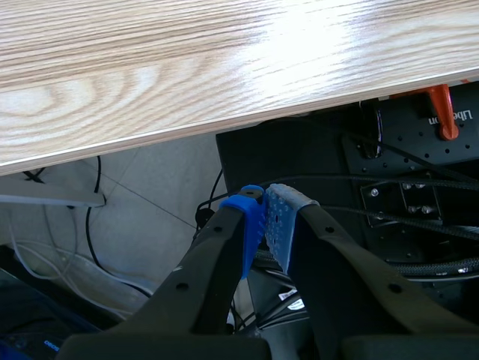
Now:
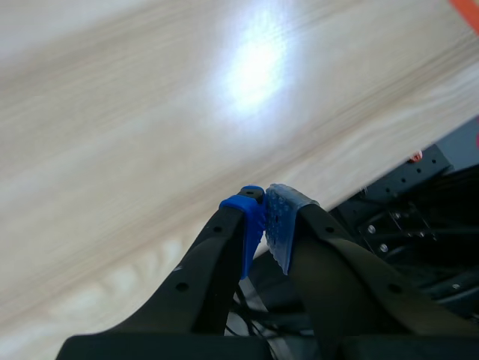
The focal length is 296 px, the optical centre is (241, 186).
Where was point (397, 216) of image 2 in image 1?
[407, 187]
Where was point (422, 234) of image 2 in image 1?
[427, 210]
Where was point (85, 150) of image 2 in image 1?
out of view
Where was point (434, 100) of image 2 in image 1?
out of view
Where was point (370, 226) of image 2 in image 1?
[374, 190]
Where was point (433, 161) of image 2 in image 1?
[467, 146]
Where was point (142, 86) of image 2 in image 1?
out of view
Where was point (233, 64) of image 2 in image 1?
out of view
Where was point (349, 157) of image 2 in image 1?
[393, 45]
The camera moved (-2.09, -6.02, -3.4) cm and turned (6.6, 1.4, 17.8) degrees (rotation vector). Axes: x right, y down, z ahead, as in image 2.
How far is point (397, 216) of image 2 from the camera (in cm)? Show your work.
Match in image 1: (407, 187)
Lens distortion: small
Without the rotation = (407, 187) rotated by (-6.6, -1.4, -17.8) degrees = (395, 171)
Parallax in y = 171 − 216 = -45 px
Pixels from centre = 171 − 186 = -15 px
Depth = (focal length × move down − pixels from centre × move ahead) ÷ parallax = (296 × (-6.02) − (-15) × (-3.4)) ÷ (-45) = (-1781.92 − 51) ÷ (-45) = -1832.92 ÷ (-45) = 40.7 cm
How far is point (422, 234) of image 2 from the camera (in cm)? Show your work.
Match in image 1: (427, 210)
Lens distortion: small
Without the rotation = (427, 210) rotated by (-6.6, -1.4, -17.8) degrees = (422, 187)
Parallax in y = 187 − 234 = -47 px
Pixels from centre = 187 − 186 = 1 px
Depth = (focal length × move down − pixels from centre × move ahead) ÷ parallax = (296 × (-6.02) − 1 × (-3.4)) ÷ (-47) = (-1781.92 − (-3.4)) ÷ (-47) = -1778.52 ÷ (-47) = 37.8 cm
